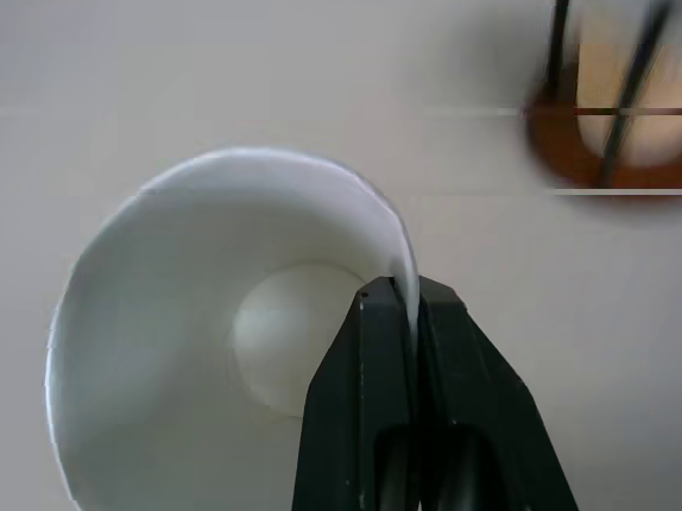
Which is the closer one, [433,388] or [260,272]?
[433,388]

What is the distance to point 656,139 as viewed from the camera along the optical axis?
0.688 feet

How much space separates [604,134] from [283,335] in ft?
0.590

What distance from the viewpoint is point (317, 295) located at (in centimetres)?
14.0

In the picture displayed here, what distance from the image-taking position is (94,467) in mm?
81

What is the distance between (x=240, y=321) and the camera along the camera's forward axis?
0.146m

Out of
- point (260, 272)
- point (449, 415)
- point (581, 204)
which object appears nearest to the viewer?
point (449, 415)

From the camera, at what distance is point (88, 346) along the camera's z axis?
0.088m

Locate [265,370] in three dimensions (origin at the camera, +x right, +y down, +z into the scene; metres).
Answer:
(-0.023, 0.035, 0.144)

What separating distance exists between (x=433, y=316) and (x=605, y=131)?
7.76 inches

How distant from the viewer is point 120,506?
3.12 inches

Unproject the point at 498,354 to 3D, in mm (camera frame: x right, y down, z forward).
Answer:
(22, 14, 66)

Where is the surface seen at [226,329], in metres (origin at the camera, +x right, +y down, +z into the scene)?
(-0.035, 0.023, 0.143)

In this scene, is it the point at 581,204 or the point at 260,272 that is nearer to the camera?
the point at 260,272

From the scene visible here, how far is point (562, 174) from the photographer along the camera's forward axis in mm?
226

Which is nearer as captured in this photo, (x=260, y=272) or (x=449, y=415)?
(x=449, y=415)

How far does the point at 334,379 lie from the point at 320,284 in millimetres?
75

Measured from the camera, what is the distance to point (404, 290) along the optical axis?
7.9 centimetres

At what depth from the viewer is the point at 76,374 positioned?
0.086 metres

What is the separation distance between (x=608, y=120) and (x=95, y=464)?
238 mm

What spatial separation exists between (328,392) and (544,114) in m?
0.216

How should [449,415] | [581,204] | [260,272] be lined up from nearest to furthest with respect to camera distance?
[449,415]
[260,272]
[581,204]

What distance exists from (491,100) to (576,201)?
7.2 centimetres
